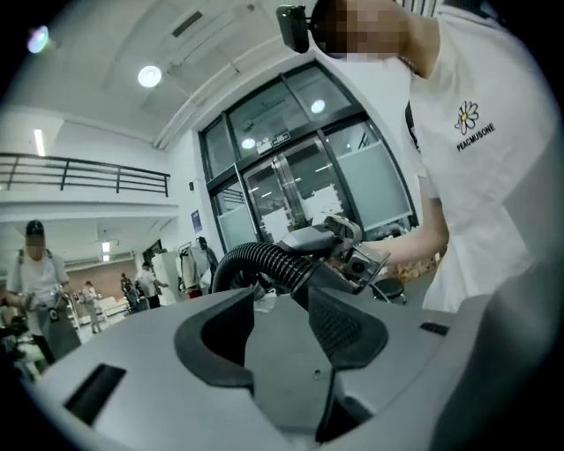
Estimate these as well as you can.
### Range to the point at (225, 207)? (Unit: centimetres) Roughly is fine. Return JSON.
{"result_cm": 298}

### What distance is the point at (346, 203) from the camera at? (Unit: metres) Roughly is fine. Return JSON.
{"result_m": 1.99}

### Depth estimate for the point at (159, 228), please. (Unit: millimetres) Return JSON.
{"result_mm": 3372}

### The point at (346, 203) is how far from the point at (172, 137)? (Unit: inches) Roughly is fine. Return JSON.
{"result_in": 194}

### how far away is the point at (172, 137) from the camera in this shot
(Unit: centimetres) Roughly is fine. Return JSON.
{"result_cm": 286}

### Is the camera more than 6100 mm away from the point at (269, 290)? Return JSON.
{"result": false}

